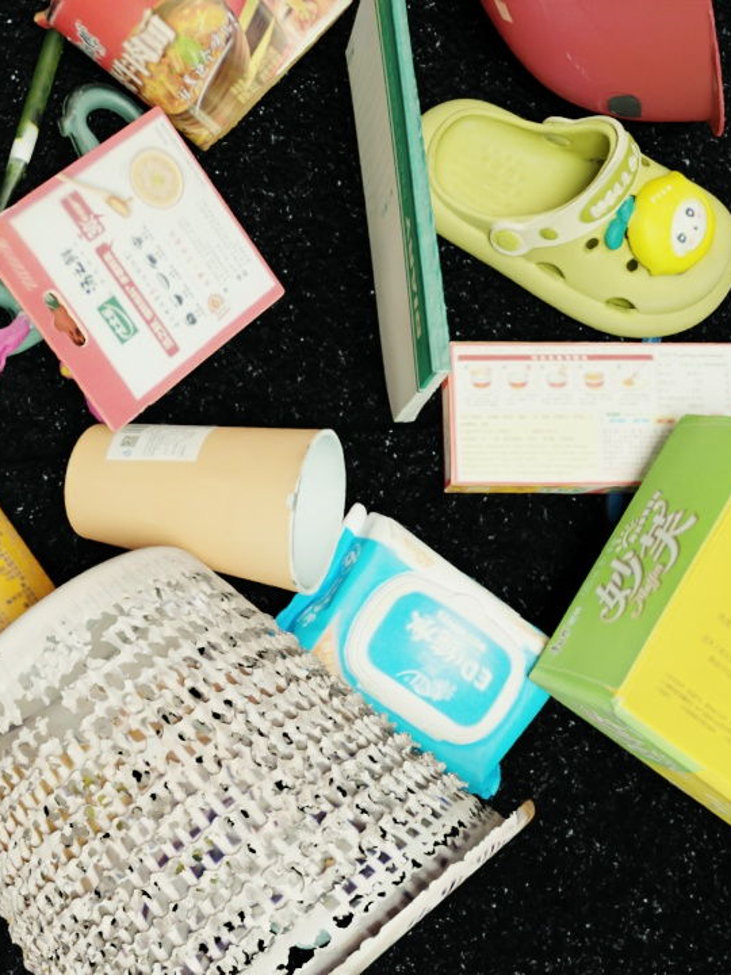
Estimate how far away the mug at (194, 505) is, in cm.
60.2
